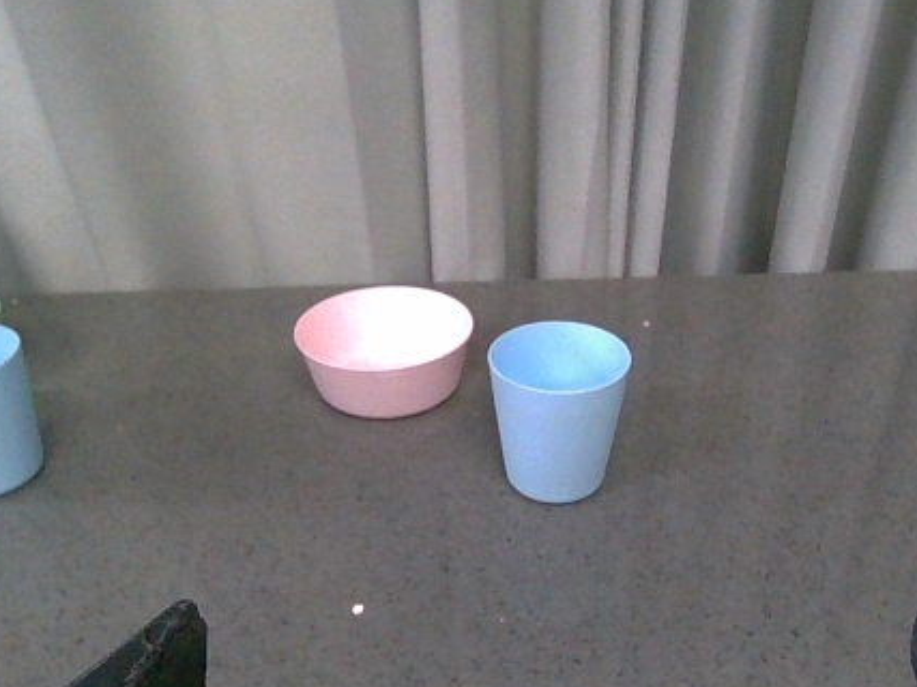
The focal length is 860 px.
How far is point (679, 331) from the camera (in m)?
0.665
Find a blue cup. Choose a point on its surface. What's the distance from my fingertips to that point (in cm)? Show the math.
Where the fingertips would meet: pixel (553, 620), depth ≈ 10.0 cm
Blue cup: pixel (559, 374), depth ≈ 50.7 cm
Ahead = object depth - fingertip depth = 50.7 - 10.0 = 40.7 cm
Right of the fingertips ≈ 3.5 cm
Down from the fingertips ≈ -5.4 cm
Total distance = sqrt(ahead^2 + right^2 + down^2) = sqrt(40.7^2 + 3.5^2 + (-5.4)^2) = 41.2 cm
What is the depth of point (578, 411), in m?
0.444
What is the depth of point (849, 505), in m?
0.485
